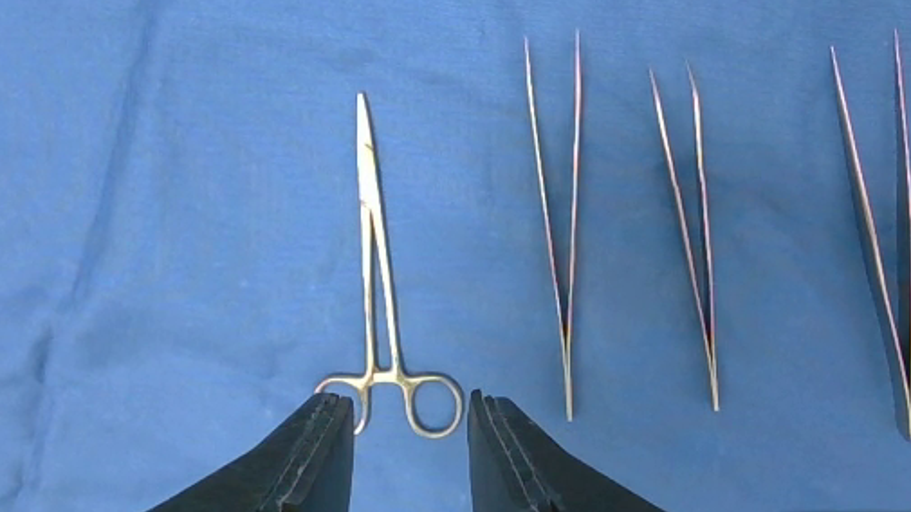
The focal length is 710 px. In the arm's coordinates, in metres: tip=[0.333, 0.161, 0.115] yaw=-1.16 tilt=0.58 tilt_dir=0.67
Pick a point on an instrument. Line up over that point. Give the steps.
Instrument: pixel (417, 381)
Spot straight below the gripper: (452, 271)
Offset right in the picture ≈ -0.012 m
Offset up in the picture ≈ -0.043 m
Picture right, in the arm's axes = (cos(yaw), sin(yaw)) = (cos(-1.16), sin(-1.16)) = (0.399, -0.917)
Picture up, in the arm's axes = (-sin(yaw), cos(yaw)) = (0.917, 0.399)
Move = offset right * picture right + offset up * picture up = -0.012 * (0.399, -0.917) + (-0.043) * (0.917, 0.399) = (-0.044, -0.006) m
Goal = tip + move = (0.333, 0.161) + (-0.044, -0.006) = (0.289, 0.155) m
Length of the move = sqrt((-0.044)^2 + (-0.006)^2) = 0.044 m
Lined up before the move (within 0.02 m)? 0.044 >= 0.02, so no
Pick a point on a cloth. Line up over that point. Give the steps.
Cloth: pixel (100, 80)
Spot straight below the gripper: (452, 271)
Offset right in the picture ≈ -0.125 m
Offset up in the picture ≈ 0.064 m
Picture right, in the arm's axes = (cos(yaw), sin(yaw)) = (cos(-1.16), sin(-1.16)) = (0.399, -0.917)
Picture up, in the arm's axes = (-sin(yaw), cos(yaw)) = (0.917, 0.399)
Move = offset right * picture right + offset up * picture up = -0.125 * (0.399, -0.917) + 0.064 * (0.917, 0.399) = (0.009, 0.140) m
Goal = tip + move = (0.333, 0.161) + (0.009, 0.140) = (0.342, 0.301) m
Length of the move = sqrt(0.009^2 + 0.140^2) = 0.140 m
Lined up before the move (within 0.02 m)? 0.140 >= 0.02, so no
